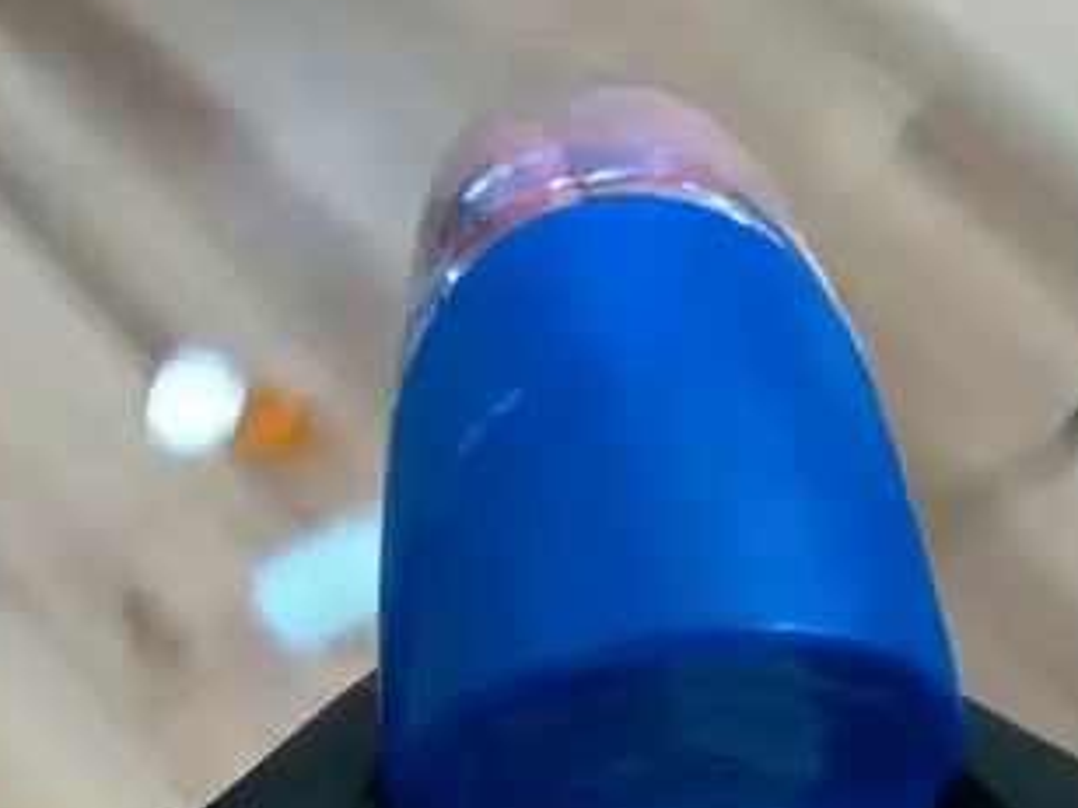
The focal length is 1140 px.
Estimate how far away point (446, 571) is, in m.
0.079
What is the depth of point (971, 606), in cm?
35.4
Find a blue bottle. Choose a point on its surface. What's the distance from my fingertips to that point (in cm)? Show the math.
Where the fingertips would meet: pixel (646, 709), depth ≈ 10.9 cm
Blue bottle: pixel (673, 683), depth ≈ 7.1 cm
Forward = object depth − fingertip depth = 7.1 − 10.9 = -3.8 cm
Right of the fingertips ≈ -0.2 cm
Down from the fingertips ≈ -0.8 cm
Straight-line distance = √(forward² + right² + down²) = √((-3.8)² + (-0.2)² + (-0.8)²) = 3.9 cm
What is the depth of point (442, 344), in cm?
9.5
